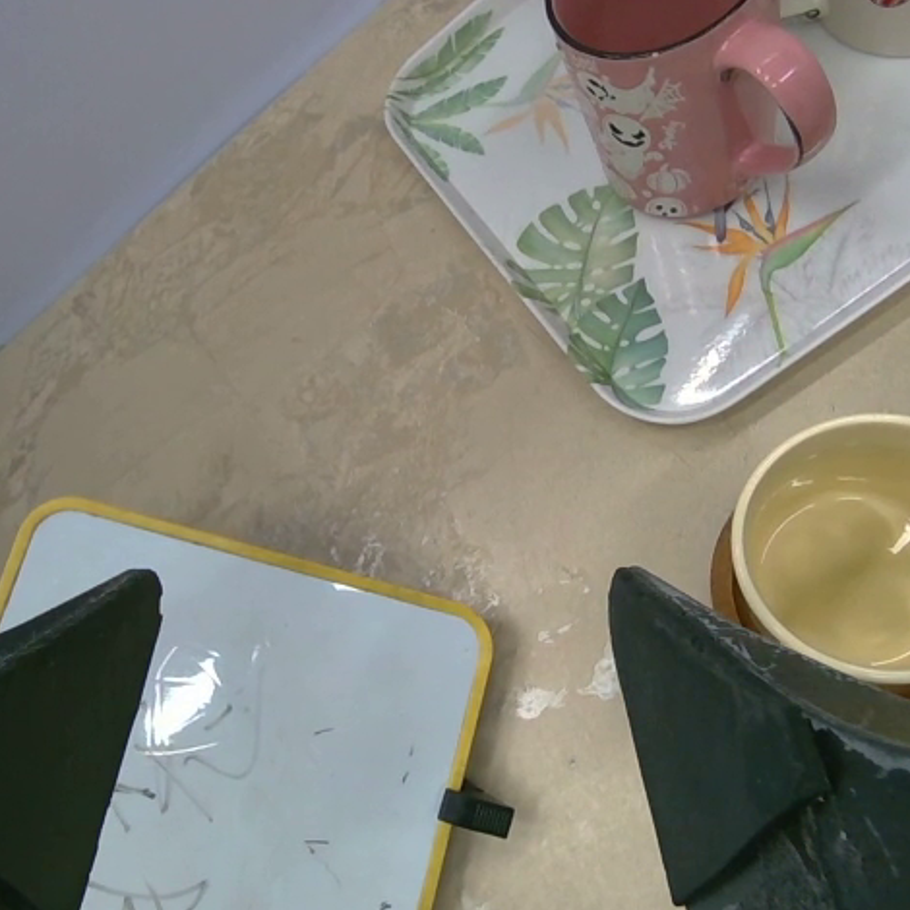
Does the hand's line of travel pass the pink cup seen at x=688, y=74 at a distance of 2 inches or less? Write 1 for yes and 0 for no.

0

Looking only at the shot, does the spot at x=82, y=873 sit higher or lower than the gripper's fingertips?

lower

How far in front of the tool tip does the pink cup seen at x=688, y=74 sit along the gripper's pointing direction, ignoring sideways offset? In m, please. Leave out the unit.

0.217

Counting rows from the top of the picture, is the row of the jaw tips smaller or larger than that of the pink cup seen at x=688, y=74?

larger

